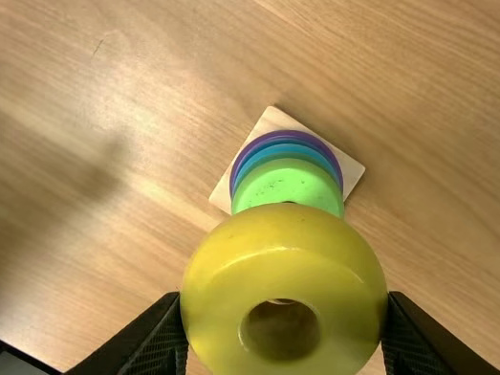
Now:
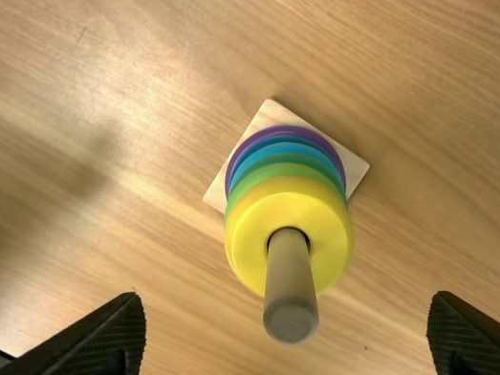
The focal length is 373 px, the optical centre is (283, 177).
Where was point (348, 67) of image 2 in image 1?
[345, 76]
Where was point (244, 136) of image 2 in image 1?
[247, 140]
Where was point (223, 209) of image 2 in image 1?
[227, 210]
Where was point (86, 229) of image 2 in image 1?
[97, 229]
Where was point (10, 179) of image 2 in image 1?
[27, 181]
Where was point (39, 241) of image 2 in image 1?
[53, 240]
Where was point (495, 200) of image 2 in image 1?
[486, 202]
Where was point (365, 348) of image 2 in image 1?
hidden
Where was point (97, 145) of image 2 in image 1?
[110, 150]
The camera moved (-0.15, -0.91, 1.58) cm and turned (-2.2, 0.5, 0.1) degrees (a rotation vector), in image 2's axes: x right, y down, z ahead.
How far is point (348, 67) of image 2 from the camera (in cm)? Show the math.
In image 1: (345, 76)
Lens distortion: small
Without the rotation = (345, 76) rotated by (2.2, -0.5, -0.1) degrees = (342, 61)
Shift in x = 342 - 348 = -6 px, too small to triangulate
Estimated depth ≈ 25.8 cm
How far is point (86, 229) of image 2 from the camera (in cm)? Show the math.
In image 1: (97, 229)
Lens distortion: small
Without the rotation = (97, 229) rotated by (2.2, -0.5, -0.1) degrees = (94, 215)
Shift in y = 215 - 229 = -14 px
Pixels from centre = 215 - 177 = 38 px
Depth = (focal length * move down - pixels from centre * move ahead) / shift = (373 * (-0.91) - 38 * 1.58) / (-14) = (-339.43 - 60.04) / (-14) = -399.47 / (-14) = 28.5 cm
